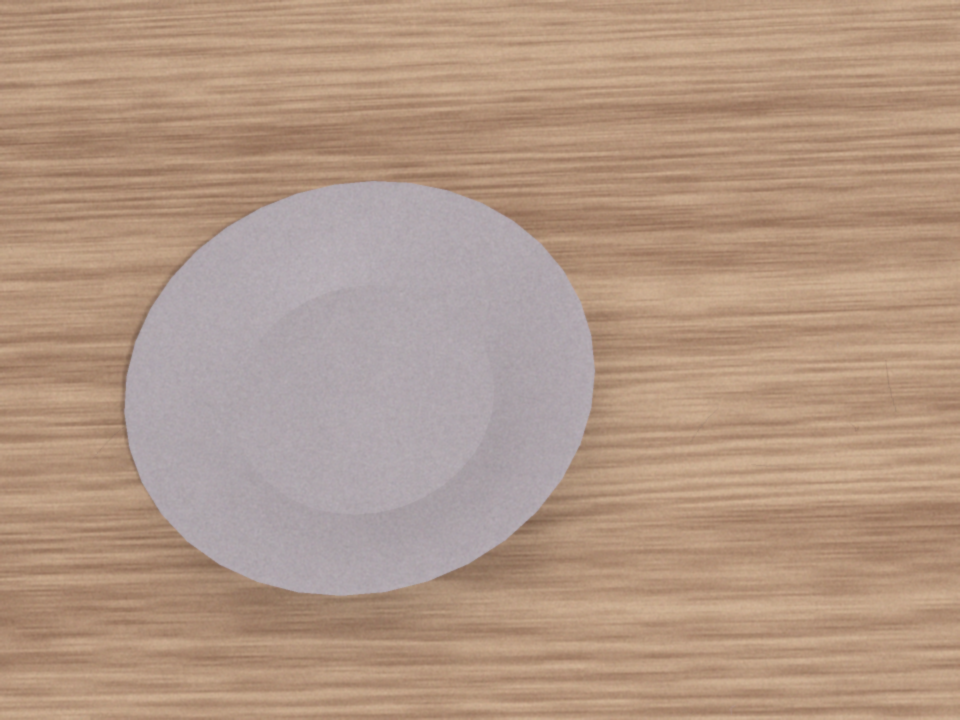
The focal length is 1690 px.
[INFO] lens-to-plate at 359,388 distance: 62.0 centimetres
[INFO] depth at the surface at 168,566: 59.5 centimetres
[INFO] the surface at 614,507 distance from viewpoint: 59.2 centimetres
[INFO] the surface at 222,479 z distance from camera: 59.9 centimetres
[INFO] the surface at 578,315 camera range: 60.9 centimetres
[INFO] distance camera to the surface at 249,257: 64.0 centimetres
